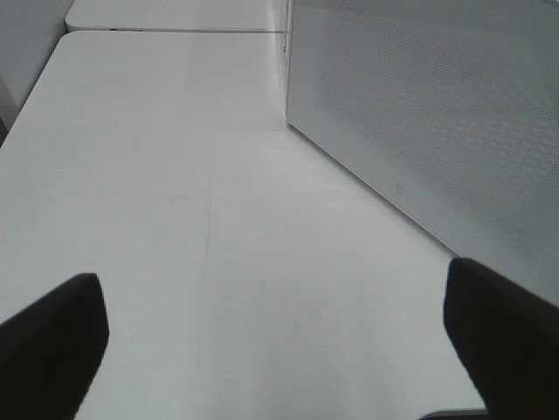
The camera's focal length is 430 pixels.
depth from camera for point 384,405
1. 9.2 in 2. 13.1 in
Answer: 2. 13.1 in
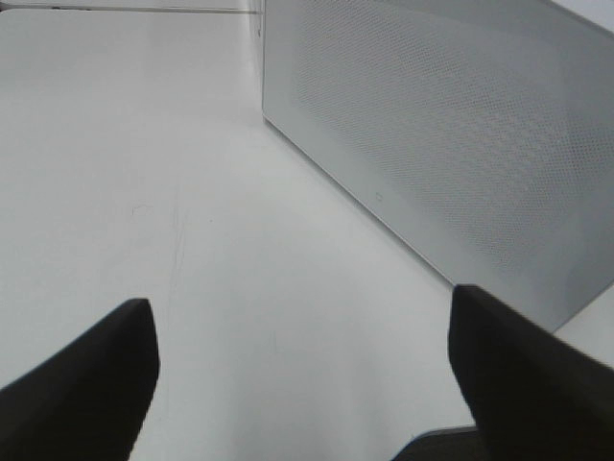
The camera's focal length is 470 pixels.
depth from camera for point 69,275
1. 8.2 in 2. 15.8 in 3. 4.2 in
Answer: 2. 15.8 in
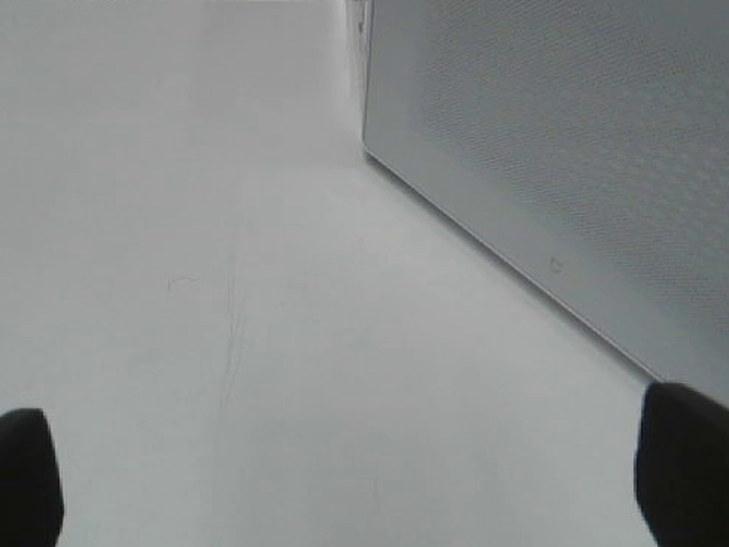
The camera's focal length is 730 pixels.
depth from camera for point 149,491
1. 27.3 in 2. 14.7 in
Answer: 2. 14.7 in
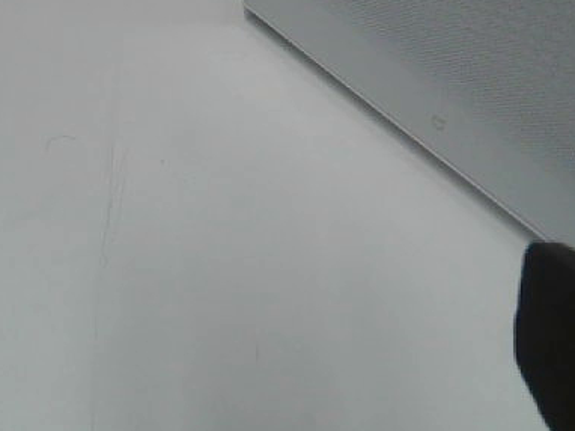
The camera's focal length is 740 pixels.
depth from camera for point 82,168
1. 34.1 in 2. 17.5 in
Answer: 2. 17.5 in
